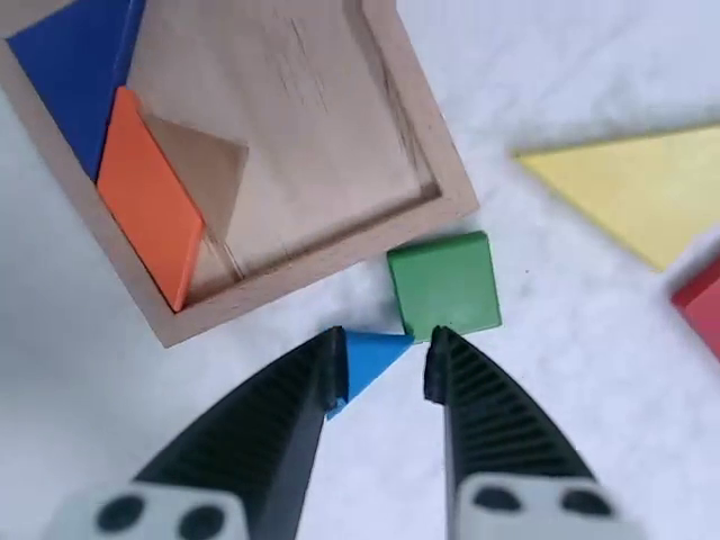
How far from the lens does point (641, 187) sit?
0.184m

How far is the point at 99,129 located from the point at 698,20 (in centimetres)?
20.8

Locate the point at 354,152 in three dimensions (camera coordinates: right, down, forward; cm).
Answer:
(0.0, -3.9, 17.9)

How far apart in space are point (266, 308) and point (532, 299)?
102mm

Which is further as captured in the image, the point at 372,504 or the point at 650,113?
the point at 372,504

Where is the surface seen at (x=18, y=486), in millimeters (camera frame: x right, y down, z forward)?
(-134, 90, 204)

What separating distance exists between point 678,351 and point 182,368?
0.196 meters

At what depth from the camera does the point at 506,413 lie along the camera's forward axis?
0.097 m

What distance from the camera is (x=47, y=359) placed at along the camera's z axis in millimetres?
191

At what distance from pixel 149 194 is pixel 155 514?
4.72 inches

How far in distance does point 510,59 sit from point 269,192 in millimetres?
96

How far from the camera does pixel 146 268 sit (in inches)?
6.96

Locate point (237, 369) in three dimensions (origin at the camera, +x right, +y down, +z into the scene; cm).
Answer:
(-4.5, 4.1, 19.7)

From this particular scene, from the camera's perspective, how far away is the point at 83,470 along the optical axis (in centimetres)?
20.3

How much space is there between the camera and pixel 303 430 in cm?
10.1

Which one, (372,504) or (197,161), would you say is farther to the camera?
(372,504)

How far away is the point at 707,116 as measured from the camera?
185mm

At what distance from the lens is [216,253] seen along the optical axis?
0.183 meters

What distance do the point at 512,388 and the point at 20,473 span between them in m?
0.201

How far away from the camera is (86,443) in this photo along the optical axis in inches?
7.90

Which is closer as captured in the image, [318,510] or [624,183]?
[624,183]
